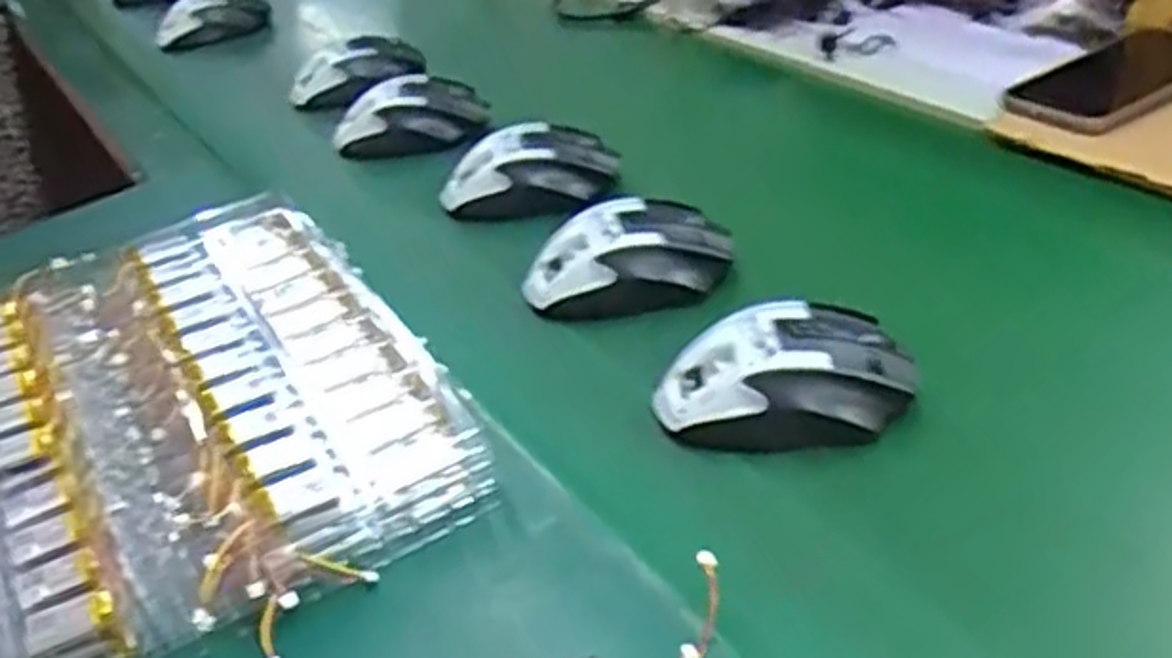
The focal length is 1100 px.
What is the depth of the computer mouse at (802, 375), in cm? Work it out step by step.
Edge pixels: (660, 379), (918, 379)
Actual span ≈ 11.8 cm
Span in pixels = 918 - 660 = 258 px
Depth = focal length · actual span / span in pixels = 1100 · 11.8 / 258 = 50.3 cm
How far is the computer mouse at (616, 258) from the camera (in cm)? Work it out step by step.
Edge pixels: (521, 286), (735, 255)
Actual span ≈ 11.9 cm
Span in pixels = √((735 - 521)² + (286 - 255)²) = 216 px
Depth = focal length · actual span / span in pixels = 1100 · 11.9 / 216 = 60.6 cm
